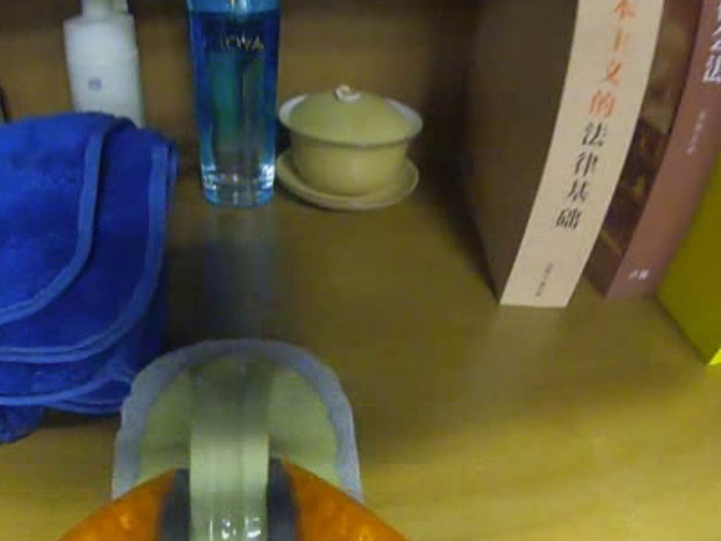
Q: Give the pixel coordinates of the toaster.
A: toaster not visible
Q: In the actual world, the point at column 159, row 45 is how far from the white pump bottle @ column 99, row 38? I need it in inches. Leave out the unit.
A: 2.0
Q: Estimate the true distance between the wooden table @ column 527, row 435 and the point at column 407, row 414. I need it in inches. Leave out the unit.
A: 2.2
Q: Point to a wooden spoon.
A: wooden spoon not visible
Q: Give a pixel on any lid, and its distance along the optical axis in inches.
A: column 351, row 115, 13.5 inches
